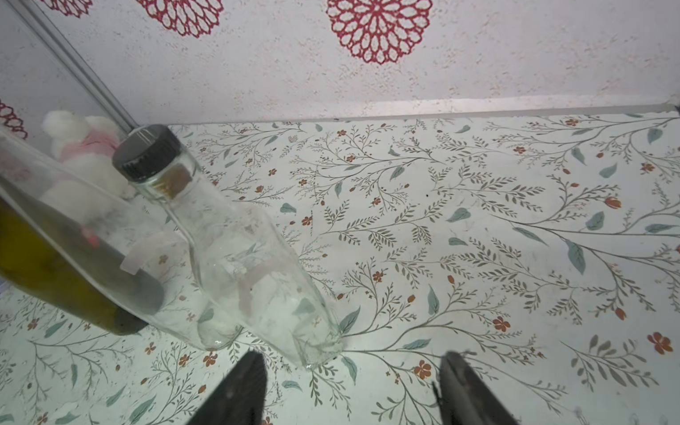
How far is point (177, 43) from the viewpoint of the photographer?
0.638 m

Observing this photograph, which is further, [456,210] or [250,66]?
[250,66]

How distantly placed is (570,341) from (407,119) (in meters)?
0.395

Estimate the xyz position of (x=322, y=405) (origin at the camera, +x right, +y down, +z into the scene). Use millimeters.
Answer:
(-17, 181, 310)

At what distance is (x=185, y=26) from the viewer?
1.978 feet

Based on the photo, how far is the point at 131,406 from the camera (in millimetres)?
365

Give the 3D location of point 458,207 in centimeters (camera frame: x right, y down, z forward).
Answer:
(16.4, -0.7, 40.5)

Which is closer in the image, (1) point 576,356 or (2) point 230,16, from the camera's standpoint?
(1) point 576,356

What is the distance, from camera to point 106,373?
1.315 ft

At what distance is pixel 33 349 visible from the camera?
45.9 centimetres

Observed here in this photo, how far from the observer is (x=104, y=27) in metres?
0.663

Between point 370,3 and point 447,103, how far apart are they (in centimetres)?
21.4

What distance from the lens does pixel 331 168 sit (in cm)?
52.1

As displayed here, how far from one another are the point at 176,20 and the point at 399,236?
23.56 inches

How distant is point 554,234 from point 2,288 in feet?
2.896

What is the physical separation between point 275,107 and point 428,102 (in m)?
0.340

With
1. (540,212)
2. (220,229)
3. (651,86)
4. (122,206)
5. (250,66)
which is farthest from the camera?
(250,66)

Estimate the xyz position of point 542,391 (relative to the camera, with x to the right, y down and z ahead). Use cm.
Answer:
(18.3, 15.0, 26.7)

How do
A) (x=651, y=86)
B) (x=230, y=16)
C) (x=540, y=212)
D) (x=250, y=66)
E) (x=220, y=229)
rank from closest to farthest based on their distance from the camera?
(x=220, y=229) < (x=540, y=212) < (x=651, y=86) < (x=230, y=16) < (x=250, y=66)

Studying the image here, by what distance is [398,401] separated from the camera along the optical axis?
0.293 meters

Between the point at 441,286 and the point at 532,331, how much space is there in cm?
9.5

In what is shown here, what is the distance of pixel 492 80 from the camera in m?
0.497
